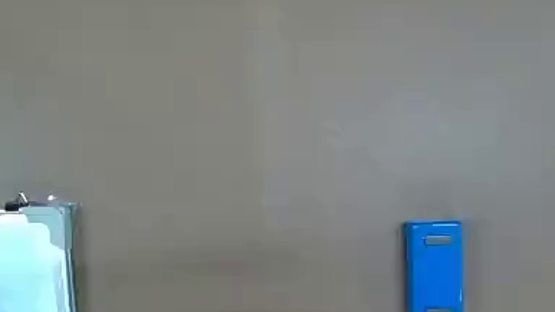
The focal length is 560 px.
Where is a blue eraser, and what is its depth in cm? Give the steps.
Location: (434, 243)
Edges: (407, 275), (463, 275)
Size in pixels = 463 - 407 = 56 px
Real size ≈ 5.6 cm
Depth = focal length × real size / size in pixels = 560 × 5.6 / 56 = 56.0 cm
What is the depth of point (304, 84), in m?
0.569
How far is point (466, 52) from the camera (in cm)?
56.4
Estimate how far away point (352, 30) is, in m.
0.563
